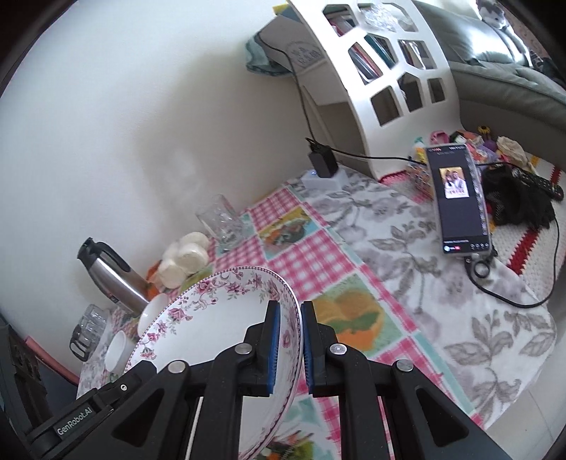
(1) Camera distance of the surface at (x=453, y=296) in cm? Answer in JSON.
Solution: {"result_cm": 19.6}
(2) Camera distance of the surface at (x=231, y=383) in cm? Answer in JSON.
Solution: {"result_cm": 5.9}
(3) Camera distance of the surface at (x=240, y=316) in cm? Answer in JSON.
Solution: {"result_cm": 17.5}
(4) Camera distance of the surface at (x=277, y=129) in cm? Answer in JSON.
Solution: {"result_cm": 58.9}
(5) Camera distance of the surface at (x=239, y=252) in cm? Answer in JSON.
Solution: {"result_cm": 48.0}
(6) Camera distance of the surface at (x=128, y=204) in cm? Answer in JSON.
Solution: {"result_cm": 56.3}
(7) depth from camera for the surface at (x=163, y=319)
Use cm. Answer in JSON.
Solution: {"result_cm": 18.7}
